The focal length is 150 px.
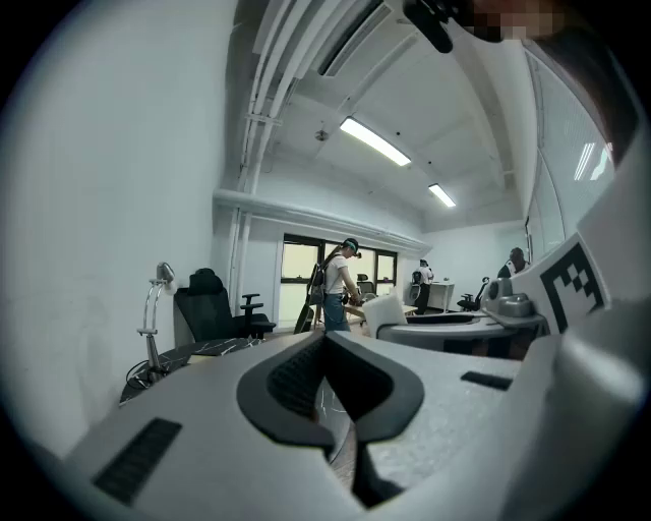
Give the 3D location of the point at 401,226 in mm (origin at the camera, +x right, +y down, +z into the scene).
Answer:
(2339, -947, 4222)

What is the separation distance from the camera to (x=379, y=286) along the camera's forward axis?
4.21 metres

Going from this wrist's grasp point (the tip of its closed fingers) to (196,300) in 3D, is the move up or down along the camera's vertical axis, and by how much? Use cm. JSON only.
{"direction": "down", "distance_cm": 30.5}

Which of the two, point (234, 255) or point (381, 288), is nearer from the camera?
point (234, 255)

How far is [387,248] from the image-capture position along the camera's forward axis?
4235mm

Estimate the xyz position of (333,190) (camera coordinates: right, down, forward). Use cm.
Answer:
(21.6, -143.2, 308.5)

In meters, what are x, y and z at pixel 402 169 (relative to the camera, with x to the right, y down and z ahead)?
(1.749, -1.958, 2.873)

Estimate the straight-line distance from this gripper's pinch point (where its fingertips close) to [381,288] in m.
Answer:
4.56

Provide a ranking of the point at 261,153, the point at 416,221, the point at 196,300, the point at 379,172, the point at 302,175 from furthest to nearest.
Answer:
the point at 416,221
the point at 379,172
the point at 302,175
the point at 261,153
the point at 196,300

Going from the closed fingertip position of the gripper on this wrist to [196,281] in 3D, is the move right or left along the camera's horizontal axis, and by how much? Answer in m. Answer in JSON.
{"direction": "left", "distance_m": 1.074}

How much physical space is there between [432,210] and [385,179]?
2.54 meters

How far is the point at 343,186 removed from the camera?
3227 millimetres

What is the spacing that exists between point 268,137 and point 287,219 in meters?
1.37

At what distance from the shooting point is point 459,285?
11.648 ft

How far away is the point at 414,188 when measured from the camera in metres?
3.52

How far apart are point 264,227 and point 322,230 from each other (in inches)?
47.86

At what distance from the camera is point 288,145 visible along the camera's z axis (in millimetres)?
2452

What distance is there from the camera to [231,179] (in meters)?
2.06

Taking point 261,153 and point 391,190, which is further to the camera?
point 391,190

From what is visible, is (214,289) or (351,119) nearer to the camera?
(214,289)

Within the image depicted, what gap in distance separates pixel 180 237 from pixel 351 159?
10.314 feet

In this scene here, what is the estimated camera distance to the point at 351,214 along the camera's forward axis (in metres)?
3.30

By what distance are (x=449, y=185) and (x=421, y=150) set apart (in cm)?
170.2

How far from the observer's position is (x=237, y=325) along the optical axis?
5.291 feet

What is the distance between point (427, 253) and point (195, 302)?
5.78 metres

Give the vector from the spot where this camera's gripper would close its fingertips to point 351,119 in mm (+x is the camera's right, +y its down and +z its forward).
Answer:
(323, -1665, 1289)

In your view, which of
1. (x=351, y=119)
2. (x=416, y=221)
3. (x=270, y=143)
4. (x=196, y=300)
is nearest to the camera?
(x=196, y=300)
